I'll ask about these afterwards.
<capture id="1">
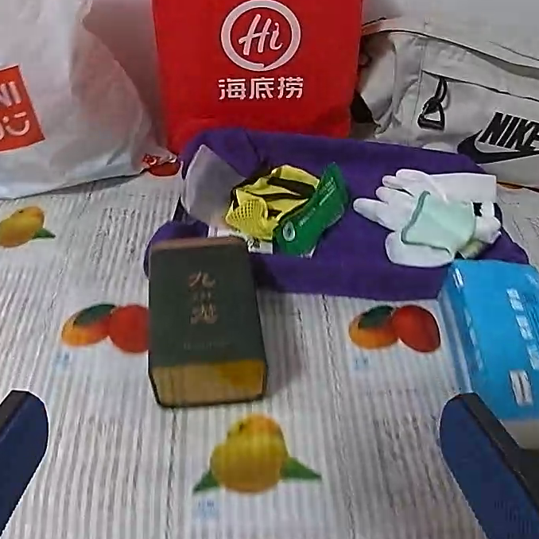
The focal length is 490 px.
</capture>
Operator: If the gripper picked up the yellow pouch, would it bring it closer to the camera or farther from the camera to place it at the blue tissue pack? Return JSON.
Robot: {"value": "closer"}
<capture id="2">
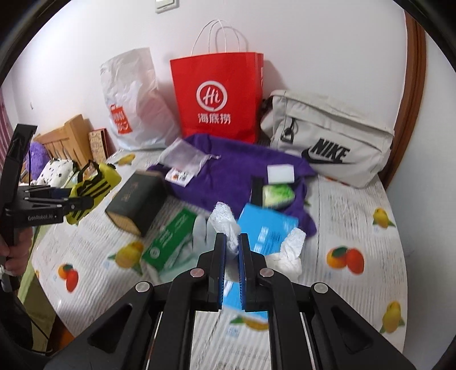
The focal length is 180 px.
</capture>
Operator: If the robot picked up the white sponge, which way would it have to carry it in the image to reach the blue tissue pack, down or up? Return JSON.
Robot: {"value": "down"}
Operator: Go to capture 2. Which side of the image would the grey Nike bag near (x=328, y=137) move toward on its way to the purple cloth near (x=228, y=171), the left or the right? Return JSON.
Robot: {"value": "left"}
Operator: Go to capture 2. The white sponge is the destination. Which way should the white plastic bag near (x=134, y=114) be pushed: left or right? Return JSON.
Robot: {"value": "right"}
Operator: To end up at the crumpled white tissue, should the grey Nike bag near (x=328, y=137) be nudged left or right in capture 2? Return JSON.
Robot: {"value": "left"}
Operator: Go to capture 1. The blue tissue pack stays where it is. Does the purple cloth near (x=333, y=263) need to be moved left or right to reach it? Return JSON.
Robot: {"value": "right"}
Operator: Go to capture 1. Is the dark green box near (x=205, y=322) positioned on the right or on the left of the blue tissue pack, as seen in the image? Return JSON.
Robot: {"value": "left"}
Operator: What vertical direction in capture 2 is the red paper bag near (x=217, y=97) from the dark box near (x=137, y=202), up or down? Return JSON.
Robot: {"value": "up"}
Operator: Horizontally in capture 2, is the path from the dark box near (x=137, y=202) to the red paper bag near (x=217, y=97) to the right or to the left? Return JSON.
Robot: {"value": "right"}
